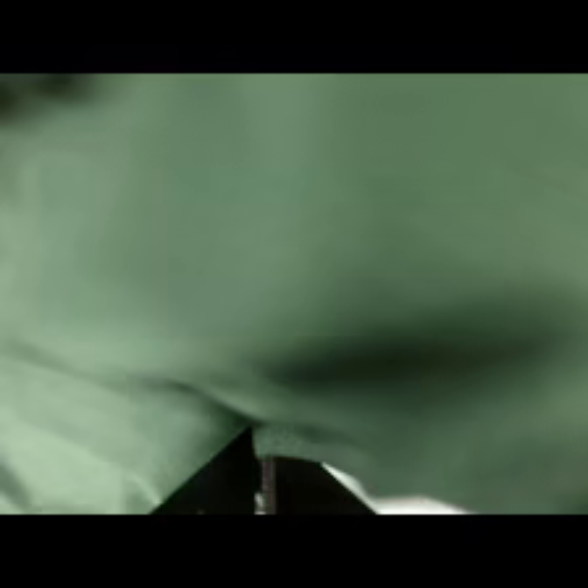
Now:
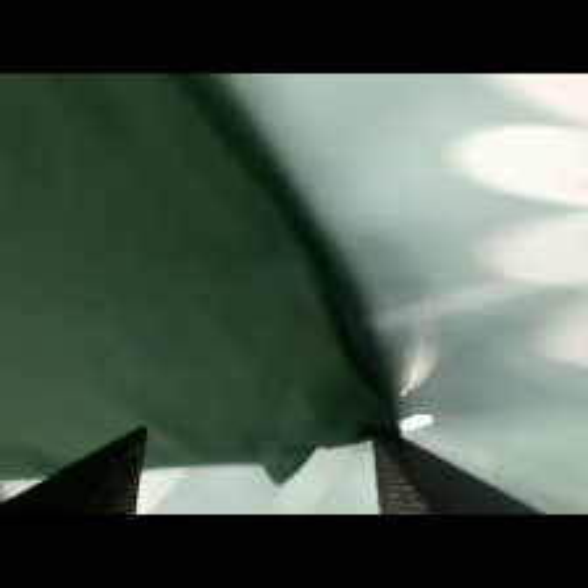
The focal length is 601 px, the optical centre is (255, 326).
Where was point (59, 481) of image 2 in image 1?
on the gripper
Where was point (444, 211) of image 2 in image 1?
out of view
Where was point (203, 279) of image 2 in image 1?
out of view
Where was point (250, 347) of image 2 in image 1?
out of view
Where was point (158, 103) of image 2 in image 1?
out of view
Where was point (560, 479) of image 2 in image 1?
out of view
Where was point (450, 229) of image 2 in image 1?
out of view
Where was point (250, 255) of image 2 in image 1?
out of view
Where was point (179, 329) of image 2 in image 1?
out of view
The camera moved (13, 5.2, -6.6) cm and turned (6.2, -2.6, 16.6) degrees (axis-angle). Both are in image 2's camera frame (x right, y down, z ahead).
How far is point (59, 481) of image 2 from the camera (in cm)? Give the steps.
In image 1: it moves with the camera, so can't triangulate
Estimated depth ≈ 14.7 cm
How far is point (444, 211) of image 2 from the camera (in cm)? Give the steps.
In image 1: out of view, so can't triangulate
Estimated depth ≈ 13.9 cm
